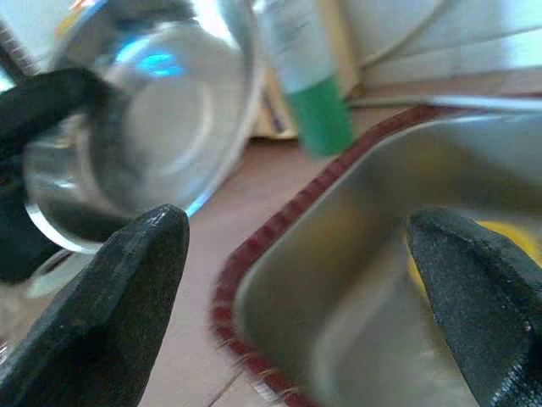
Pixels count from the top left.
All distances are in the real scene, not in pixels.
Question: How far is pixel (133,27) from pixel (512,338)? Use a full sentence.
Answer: The straight-line distance between pixel (133,27) and pixel (512,338) is 22.7 cm.

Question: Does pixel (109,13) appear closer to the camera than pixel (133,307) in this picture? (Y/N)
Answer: N

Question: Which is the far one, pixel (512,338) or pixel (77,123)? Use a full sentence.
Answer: Depth comparison of pixel (512,338) and pixel (77,123): the farther is pixel (77,123).

